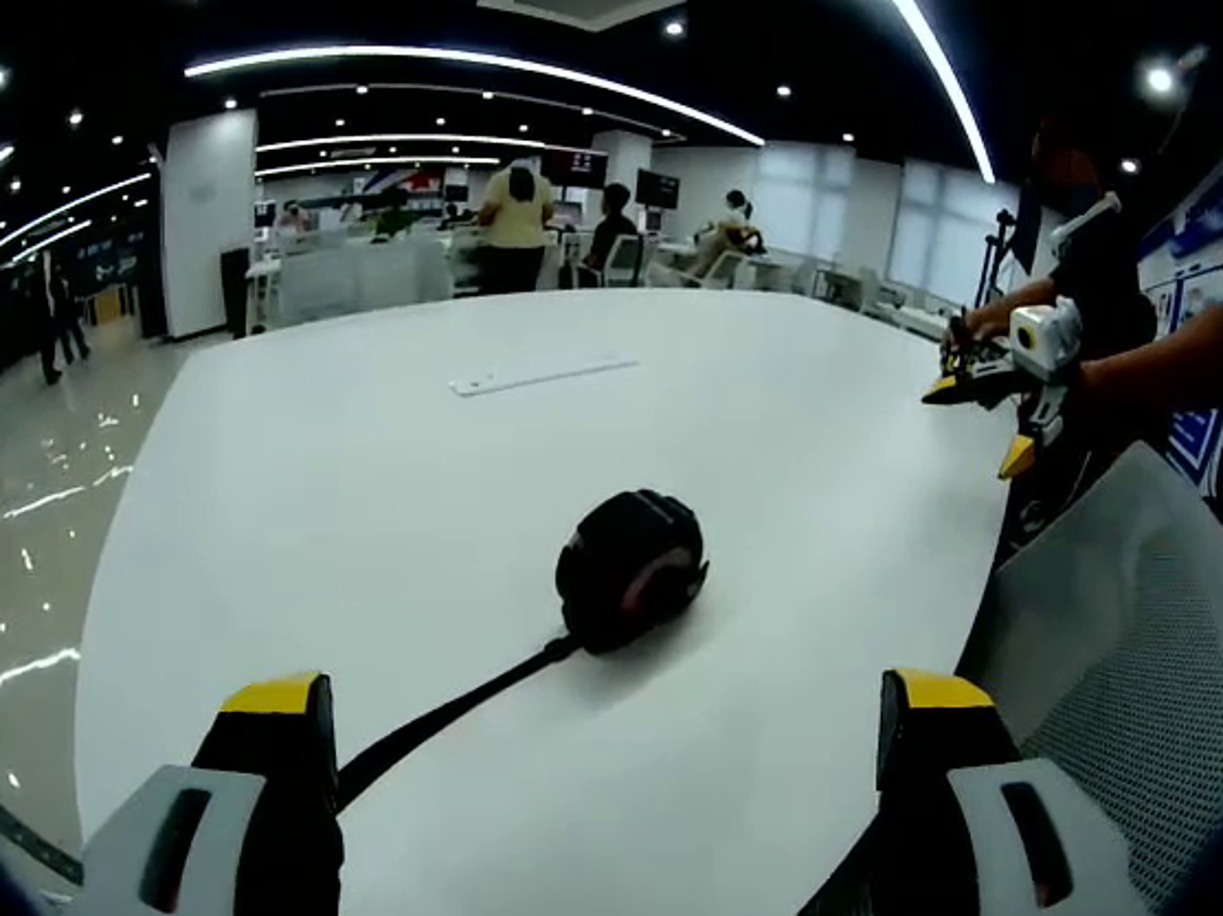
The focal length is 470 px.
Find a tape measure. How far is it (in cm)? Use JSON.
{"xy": [631, 565], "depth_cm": 23.1}
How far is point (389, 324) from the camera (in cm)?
83.7
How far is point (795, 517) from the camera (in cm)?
39.6
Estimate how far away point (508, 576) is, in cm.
30.0
